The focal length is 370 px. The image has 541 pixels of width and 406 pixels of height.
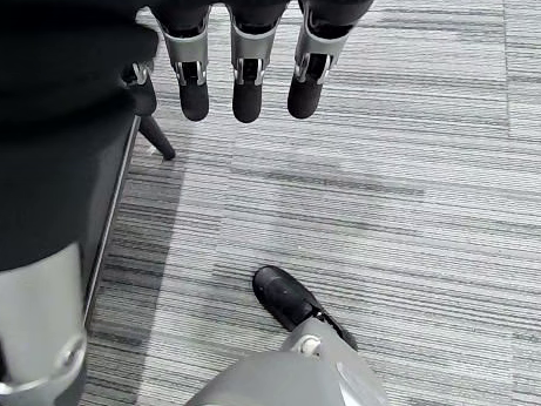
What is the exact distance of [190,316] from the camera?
0.592m

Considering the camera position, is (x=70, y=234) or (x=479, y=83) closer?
(x=70, y=234)

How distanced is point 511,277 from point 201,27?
2.066ft

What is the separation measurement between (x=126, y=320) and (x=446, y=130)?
0.617 m

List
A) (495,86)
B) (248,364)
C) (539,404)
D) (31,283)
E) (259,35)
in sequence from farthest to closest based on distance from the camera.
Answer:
(495,86), (539,404), (248,364), (259,35), (31,283)

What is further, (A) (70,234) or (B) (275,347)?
(B) (275,347)

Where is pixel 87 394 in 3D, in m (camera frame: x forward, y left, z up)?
(0.564, 0.289, -0.304)

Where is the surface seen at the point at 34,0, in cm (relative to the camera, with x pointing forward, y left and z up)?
(4.3, 3.0, 2.6)

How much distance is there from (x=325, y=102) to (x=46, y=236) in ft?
2.165

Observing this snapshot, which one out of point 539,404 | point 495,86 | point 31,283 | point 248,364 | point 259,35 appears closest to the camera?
point 31,283

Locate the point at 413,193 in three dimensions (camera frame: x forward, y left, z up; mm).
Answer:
(637, -227, 17)

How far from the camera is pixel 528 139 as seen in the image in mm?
659

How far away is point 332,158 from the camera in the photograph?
2.142 feet

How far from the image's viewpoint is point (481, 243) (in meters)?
0.619

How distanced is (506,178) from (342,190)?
0.250 metres

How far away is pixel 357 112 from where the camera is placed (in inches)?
26.51

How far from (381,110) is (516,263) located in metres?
0.308

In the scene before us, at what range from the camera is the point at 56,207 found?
6.0 cm

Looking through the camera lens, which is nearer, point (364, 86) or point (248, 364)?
point (248, 364)

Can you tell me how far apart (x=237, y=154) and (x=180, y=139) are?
113 mm

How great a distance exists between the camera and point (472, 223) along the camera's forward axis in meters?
0.626

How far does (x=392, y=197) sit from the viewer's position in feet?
2.085

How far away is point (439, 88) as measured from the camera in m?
0.682
